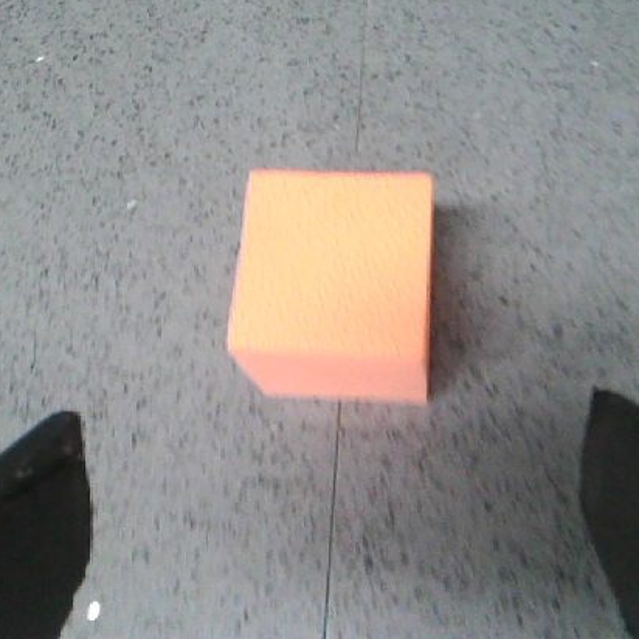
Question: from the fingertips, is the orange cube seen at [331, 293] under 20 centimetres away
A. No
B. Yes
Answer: B. Yes

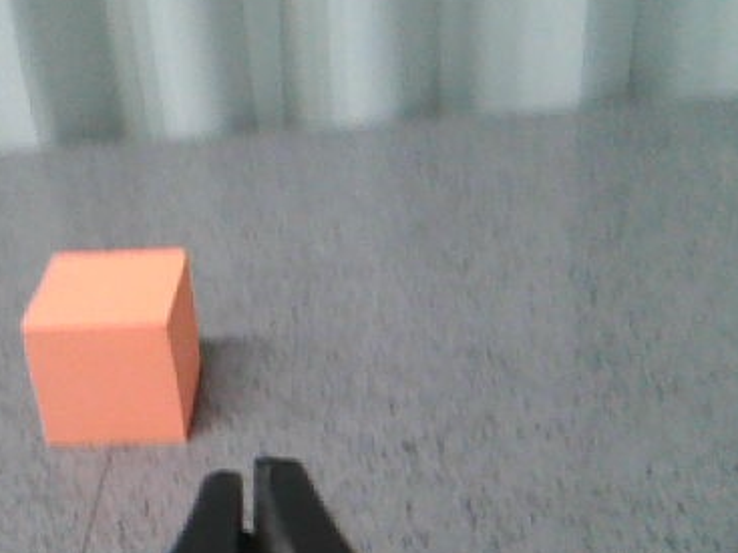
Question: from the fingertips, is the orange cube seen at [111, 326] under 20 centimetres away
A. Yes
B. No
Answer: B. No

